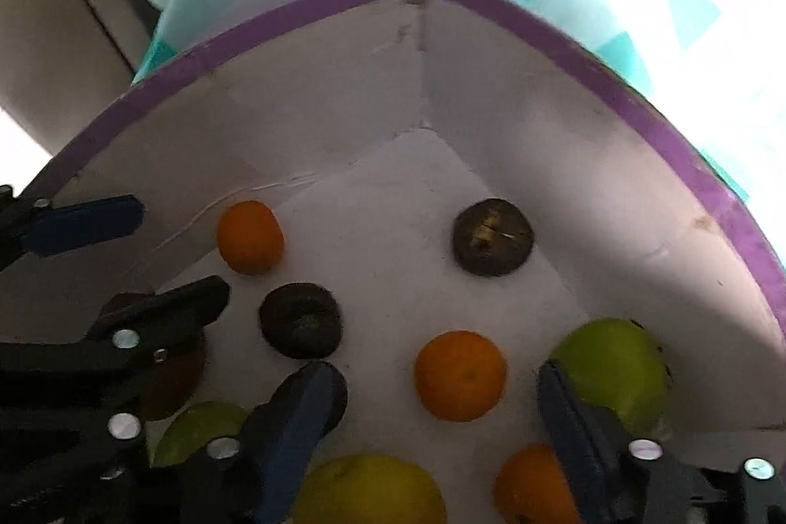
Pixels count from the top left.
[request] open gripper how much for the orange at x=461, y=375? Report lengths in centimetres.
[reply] 4.1 centimetres wide.
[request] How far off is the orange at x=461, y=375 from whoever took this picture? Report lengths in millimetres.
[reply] I'd estimate 166 millimetres.
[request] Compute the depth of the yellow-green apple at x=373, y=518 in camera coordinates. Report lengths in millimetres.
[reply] About 129 millimetres from the camera.
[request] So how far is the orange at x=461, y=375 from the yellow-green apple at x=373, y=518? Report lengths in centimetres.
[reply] About 6.9 centimetres, straight-line.
